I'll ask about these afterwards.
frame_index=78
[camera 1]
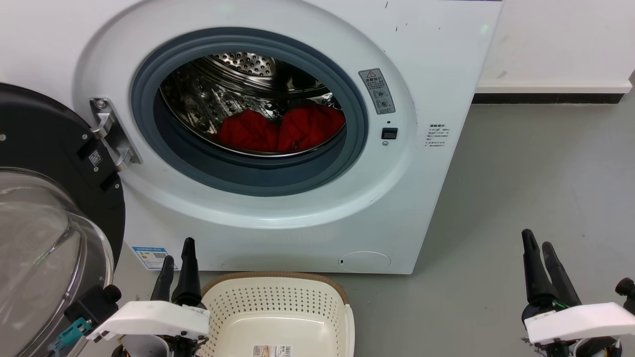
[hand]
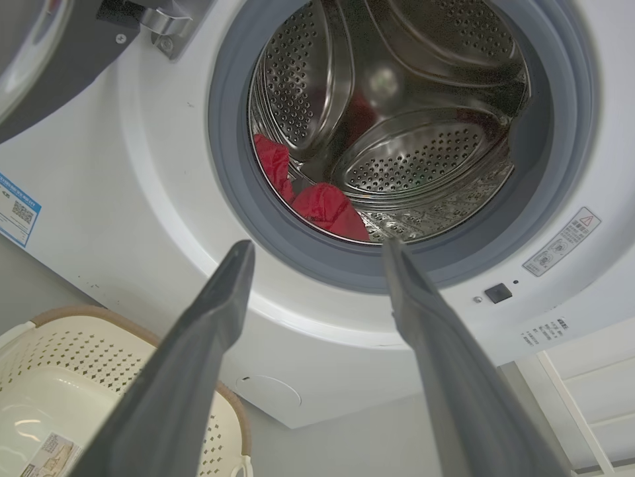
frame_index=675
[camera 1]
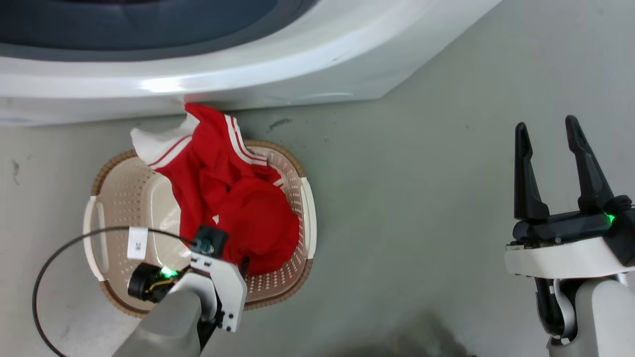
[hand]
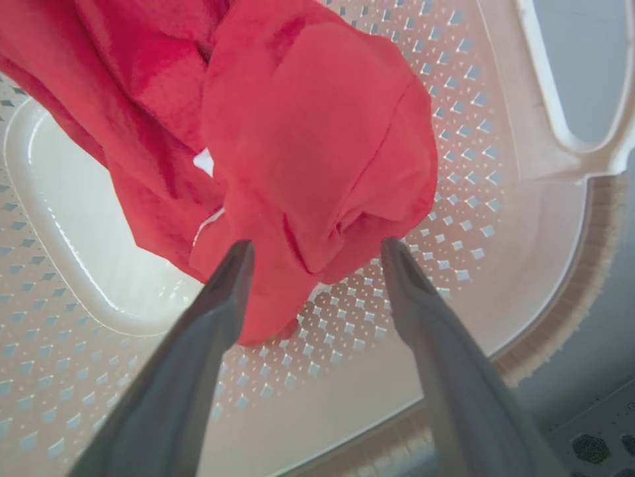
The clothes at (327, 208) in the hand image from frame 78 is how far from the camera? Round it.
Looking through the camera, the clothes at (327, 208) in the hand image from frame 78 is about 22in away.
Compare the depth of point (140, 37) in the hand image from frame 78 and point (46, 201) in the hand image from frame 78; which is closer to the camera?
Between point (140, 37) in the hand image from frame 78 and point (46, 201) in the hand image from frame 78, the lens is nearest to point (140, 37) in the hand image from frame 78.
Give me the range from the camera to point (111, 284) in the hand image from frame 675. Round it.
Seen from the camera, point (111, 284) in the hand image from frame 675 lies at a depth of 10in.
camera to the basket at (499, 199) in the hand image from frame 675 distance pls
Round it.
From where the picture was taken, the basket at (499, 199) in the hand image from frame 675 is about 7in away.
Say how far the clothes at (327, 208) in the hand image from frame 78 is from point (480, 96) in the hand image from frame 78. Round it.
From the clothes at (327, 208) in the hand image from frame 78 to point (480, 96) in the hand image from frame 78 it is 15in.
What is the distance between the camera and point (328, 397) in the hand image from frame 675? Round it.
Seen from the camera, point (328, 397) in the hand image from frame 675 lies at a depth of 6in.
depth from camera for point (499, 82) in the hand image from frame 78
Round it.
Along the camera's viewing axis, point (499, 82) in the hand image from frame 78 is 23in out.
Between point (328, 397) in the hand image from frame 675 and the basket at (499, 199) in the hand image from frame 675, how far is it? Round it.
The distance of the basket at (499, 199) in the hand image from frame 675 from point (328, 397) in the hand image from frame 675 is about 5in.
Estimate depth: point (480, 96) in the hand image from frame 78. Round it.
The estimated depth of point (480, 96) in the hand image from frame 78 from the camera is 24in.
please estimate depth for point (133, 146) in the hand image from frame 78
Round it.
Measured from the camera, point (133, 146) in the hand image from frame 78 is 13in away.
